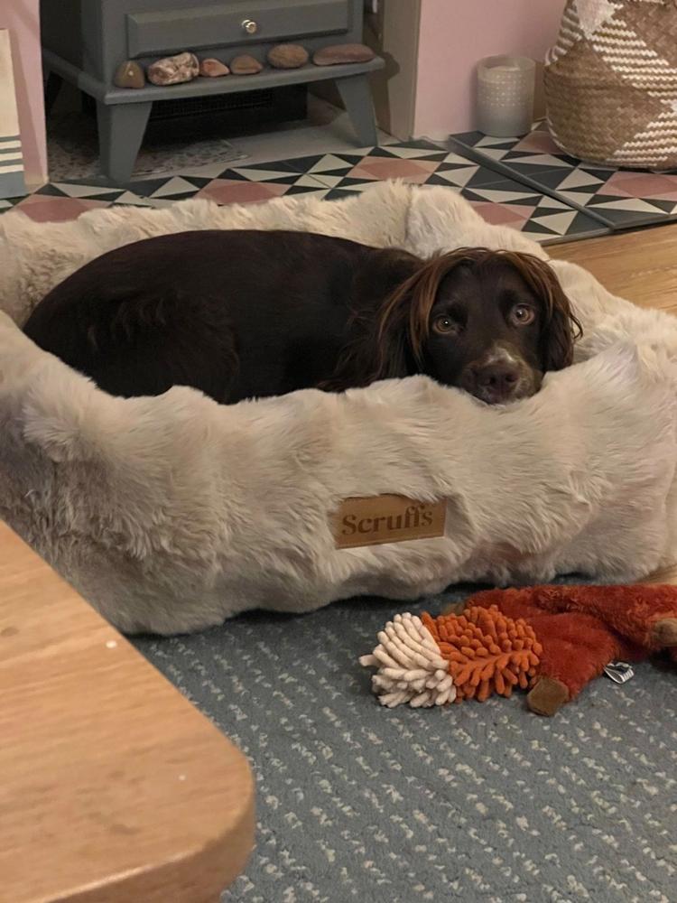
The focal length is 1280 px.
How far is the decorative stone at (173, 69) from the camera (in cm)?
319.5
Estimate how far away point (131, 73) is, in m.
3.15
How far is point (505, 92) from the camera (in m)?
3.68
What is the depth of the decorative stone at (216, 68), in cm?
327.0
